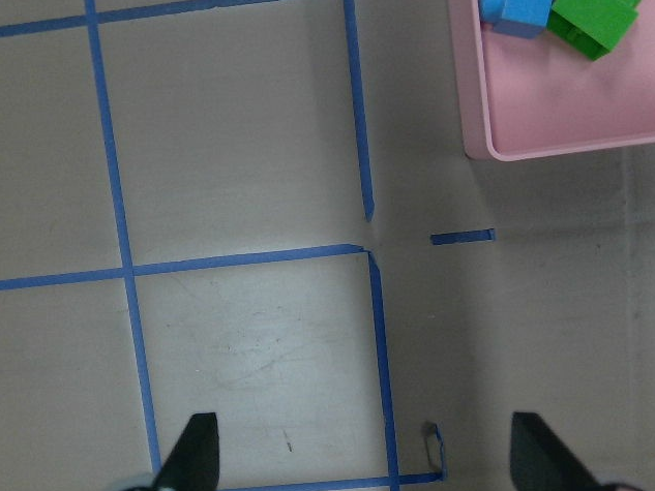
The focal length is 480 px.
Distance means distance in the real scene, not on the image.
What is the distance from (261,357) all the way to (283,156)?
0.20 metres

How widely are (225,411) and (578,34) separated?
0.48m

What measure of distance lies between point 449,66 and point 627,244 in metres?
0.24

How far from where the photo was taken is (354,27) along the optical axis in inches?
17.32

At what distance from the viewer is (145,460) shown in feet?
1.60

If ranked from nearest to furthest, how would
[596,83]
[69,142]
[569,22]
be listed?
[569,22], [596,83], [69,142]

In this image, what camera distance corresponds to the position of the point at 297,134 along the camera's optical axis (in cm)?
45.1

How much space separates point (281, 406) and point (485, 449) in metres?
0.21

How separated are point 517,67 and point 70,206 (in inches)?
17.33

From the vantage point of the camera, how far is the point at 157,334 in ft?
1.56

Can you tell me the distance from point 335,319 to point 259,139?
18.8 centimetres

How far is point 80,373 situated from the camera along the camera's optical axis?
482 millimetres

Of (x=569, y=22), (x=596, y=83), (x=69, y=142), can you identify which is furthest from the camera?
(x=69, y=142)

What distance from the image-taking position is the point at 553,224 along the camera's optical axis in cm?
44.9

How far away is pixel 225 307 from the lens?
47.0 centimetres

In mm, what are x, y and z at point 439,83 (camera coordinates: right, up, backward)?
(103, 149, -441)

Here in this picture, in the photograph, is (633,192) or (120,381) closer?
(633,192)

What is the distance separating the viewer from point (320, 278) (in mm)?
464

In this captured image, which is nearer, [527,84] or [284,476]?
[527,84]

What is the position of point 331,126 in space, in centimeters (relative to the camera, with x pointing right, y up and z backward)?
(0.4, 11.1, -44.9)

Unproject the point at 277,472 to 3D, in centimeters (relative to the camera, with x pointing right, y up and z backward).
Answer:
(-5.0, -23.0, -48.5)

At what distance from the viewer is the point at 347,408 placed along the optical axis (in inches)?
18.70
